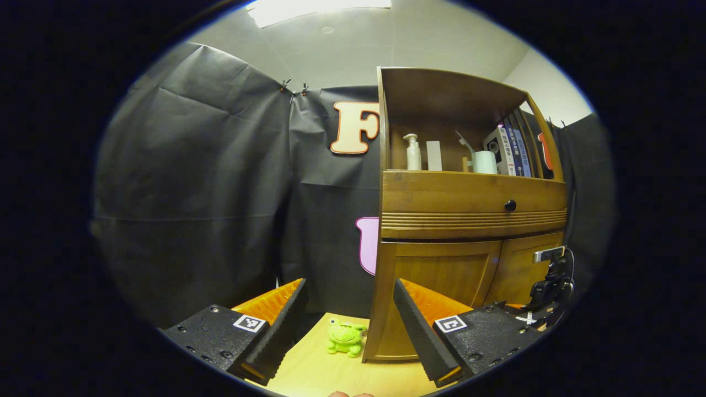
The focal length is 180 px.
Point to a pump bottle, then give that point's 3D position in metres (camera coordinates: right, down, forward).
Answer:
[412, 153], at (0.212, -0.190, 0.580)

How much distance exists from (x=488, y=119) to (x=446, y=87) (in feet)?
1.016

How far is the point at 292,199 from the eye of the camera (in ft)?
2.336

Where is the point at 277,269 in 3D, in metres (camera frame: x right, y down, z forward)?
(-0.315, 0.326, 0.635)

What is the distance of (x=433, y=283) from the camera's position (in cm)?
32.7

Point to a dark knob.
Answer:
(510,205)

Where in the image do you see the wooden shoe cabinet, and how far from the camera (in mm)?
(469, 209), 309 mm

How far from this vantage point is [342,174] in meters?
0.767

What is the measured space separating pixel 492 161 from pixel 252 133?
32.44 inches

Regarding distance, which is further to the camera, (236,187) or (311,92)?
(311,92)

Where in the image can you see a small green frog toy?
(346, 337)

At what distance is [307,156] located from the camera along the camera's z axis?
2.550 feet

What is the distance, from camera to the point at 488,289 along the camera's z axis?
0.286 m

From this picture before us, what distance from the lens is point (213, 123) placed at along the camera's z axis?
14.23 inches

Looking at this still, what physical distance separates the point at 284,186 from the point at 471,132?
87.7 centimetres

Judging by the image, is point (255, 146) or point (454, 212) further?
point (255, 146)

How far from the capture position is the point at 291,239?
67.9 centimetres

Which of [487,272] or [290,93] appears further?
[290,93]

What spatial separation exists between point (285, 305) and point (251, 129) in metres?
0.649

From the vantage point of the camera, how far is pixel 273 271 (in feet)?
1.958

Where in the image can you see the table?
[309, 375]

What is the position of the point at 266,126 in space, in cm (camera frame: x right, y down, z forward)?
(-35.0, -34.0, 59.7)
